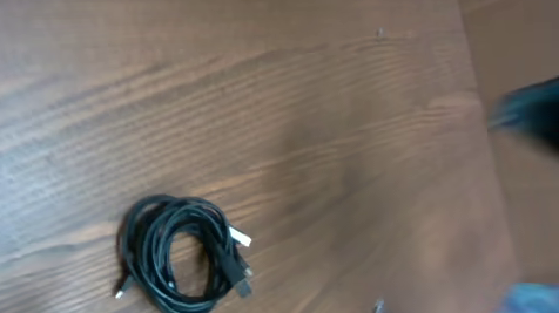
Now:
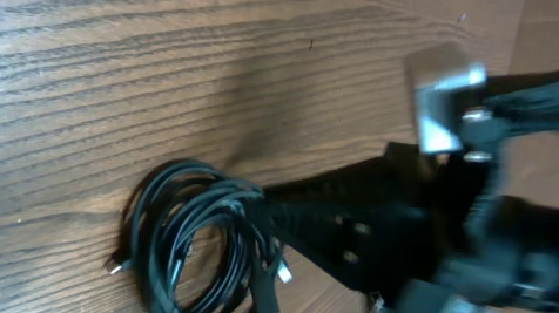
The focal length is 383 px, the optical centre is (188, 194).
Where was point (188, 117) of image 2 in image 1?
[129, 166]
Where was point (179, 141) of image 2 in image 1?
[126, 184]
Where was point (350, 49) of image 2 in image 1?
[263, 86]
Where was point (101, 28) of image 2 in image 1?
[49, 126]
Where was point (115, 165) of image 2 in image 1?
[80, 209]
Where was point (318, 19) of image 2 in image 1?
[222, 73]
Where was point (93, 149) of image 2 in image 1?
[61, 201]
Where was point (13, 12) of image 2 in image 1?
out of view
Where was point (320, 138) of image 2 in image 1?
[259, 158]
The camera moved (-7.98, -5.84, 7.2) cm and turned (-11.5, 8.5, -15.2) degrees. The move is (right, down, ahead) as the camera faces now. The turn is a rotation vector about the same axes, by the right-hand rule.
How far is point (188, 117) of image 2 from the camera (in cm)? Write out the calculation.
Match in image 1: (129, 166)
Lens distortion: small
Without the rotation = (129, 166) rotated by (11.5, -8.5, 15.2) degrees = (87, 61)
Parallax in x = 87 - 188 = -101 px
Pixels from centre = 87 - 188 = -101 px
Depth = (focal length * move right - pixels from centre * move ahead) / parallax = (383 * (-7.98) - (-101) * 7.2) / (-101) = (-3056.34 - (-727.2)) / (-101) = -2329.14 / (-101) = 23.1 cm
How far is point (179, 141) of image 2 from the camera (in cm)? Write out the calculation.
Match in image 1: (126, 184)
Lens distortion: small
Without the rotation = (126, 184) rotated by (11.5, -8.5, 15.2) degrees = (79, 80)
Parallax in x = 79 - 179 = -100 px
Pixels from centre = 79 - 188 = -109 px
Depth = (focal length * move right - pixels from centre * move ahead) / parallax = (383 * (-7.98) - (-109) * 7.2) / (-100) = (-3056.34 - (-784.8)) / (-100) = -2271.54 / (-100) = 22.7 cm
